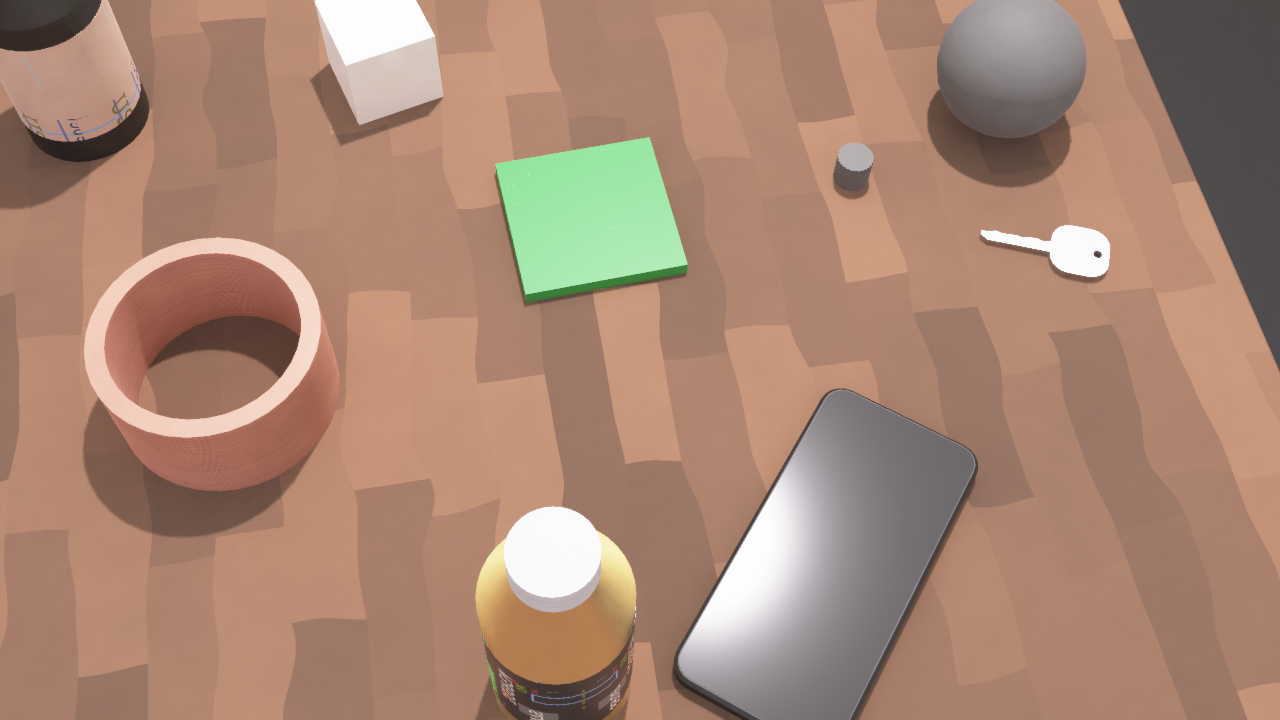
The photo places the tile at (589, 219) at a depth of 65 centimetres.
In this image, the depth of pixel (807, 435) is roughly 60 centimetres.
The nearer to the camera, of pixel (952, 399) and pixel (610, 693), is pixel (610, 693).
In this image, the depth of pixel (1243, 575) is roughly 58 centimetres.
